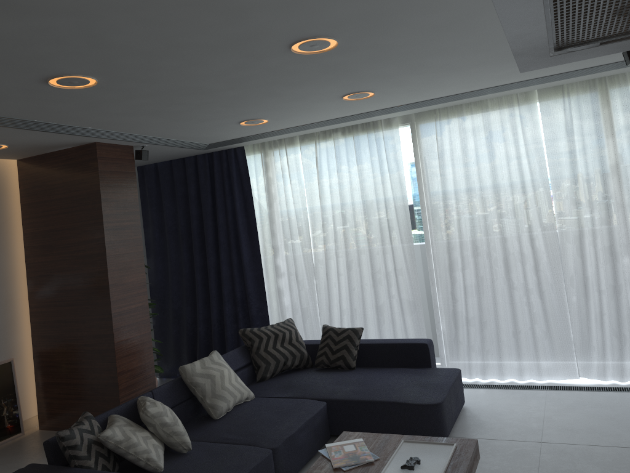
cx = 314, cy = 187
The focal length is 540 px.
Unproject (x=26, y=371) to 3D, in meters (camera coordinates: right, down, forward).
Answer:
(-2.75, 1.75, 5.17)

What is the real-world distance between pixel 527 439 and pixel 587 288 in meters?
1.52

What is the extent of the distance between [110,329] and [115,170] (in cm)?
140

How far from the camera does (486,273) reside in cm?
501

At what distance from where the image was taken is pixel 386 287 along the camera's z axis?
5.45 meters

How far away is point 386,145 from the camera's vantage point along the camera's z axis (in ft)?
17.8

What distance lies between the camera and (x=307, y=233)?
5800mm

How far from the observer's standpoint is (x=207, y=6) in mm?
2220

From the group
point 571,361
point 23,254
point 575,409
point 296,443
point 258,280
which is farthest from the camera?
point 258,280

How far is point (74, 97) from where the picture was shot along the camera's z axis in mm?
3311

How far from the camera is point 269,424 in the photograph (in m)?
3.66

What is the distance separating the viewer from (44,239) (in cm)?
507

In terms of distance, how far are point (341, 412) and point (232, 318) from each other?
7.85 feet

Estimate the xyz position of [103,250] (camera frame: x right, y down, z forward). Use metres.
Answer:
(-1.85, 0.55, 4.76)

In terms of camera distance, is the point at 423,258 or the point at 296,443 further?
the point at 423,258

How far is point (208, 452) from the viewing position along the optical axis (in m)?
3.31

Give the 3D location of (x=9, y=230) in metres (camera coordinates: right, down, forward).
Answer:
(-2.93, 0.41, 5.20)

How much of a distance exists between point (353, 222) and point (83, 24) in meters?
3.75

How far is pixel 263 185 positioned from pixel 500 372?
10.0 ft

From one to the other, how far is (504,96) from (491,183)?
798 mm

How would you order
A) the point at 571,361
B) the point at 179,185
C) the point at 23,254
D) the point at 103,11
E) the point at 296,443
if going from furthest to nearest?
the point at 179,185 → the point at 23,254 → the point at 571,361 → the point at 296,443 → the point at 103,11

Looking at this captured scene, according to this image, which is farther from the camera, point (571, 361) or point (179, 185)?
point (179, 185)

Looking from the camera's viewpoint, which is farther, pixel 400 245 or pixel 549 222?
pixel 400 245
